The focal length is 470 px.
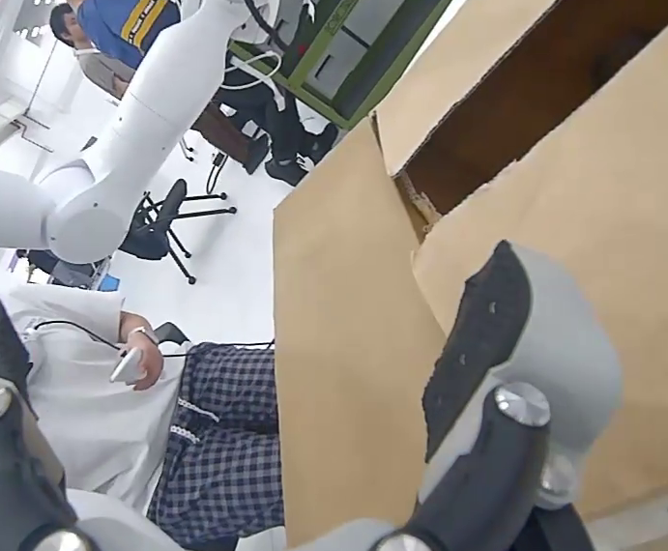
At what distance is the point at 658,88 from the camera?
16.8 centimetres

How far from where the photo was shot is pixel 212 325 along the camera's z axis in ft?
8.432

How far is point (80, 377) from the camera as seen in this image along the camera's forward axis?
2.683 ft

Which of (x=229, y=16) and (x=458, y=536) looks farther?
(x=229, y=16)

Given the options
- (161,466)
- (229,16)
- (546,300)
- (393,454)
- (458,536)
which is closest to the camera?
(458,536)

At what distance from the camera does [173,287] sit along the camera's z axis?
3.347m

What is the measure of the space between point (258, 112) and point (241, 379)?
1.513m

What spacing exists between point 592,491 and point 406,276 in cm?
13.2

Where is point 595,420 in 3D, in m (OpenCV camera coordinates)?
(0.044, 0.025, 0.086)

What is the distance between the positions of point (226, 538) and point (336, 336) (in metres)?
0.746

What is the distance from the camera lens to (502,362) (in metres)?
0.085

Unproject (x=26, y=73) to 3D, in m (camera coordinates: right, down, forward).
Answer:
(-3.908, -2.572, 5.162)

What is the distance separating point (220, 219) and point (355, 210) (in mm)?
2956

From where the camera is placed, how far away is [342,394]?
254mm

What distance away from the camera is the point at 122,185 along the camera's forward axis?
1.635ft

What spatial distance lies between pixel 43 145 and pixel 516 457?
6.552 meters

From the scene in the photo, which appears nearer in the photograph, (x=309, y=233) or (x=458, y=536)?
(x=458, y=536)

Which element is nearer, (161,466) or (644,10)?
(644,10)

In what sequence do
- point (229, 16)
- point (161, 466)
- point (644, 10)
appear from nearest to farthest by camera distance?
1. point (644, 10)
2. point (229, 16)
3. point (161, 466)

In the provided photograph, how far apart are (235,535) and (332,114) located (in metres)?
1.554

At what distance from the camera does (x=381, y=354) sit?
0.808ft

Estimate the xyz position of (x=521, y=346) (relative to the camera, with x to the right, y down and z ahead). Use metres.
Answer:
(0.031, 0.012, 0.084)

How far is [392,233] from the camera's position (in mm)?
282
